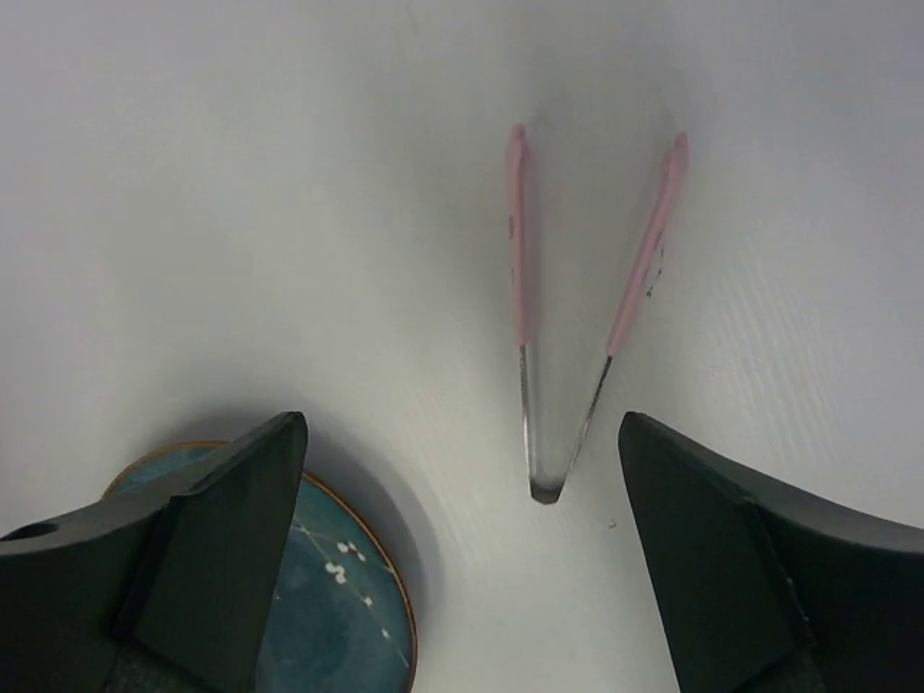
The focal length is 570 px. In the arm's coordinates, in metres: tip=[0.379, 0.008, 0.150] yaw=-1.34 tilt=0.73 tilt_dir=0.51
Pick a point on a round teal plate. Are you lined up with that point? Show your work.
Round teal plate: pixel (338, 635)
Where the gripper would land if lowered vertically: (531, 344)
Offset right in the picture ≈ -0.112 m
Offset up in the picture ≈ -0.178 m
Picture right, in the arm's axes = (cos(yaw), sin(yaw)) = (cos(-1.34), sin(-1.34)) = (0.229, -0.973)
Picture up, in the arm's axes = (-sin(yaw), cos(yaw)) = (0.973, 0.229)
Move = offset right × picture right + offset up × picture up = -0.112 × (0.229, -0.973) + (-0.178) × (0.973, 0.229) = (-0.199, 0.068) m
New position = tip + move = (0.379, 0.008) + (-0.199, 0.068) = (0.180, 0.076) m
Distance to move = √((-0.199)² + 0.068²) = 0.210 m
Lined up (within 0.02 m)? 0.210 ≥ 0.02, so no
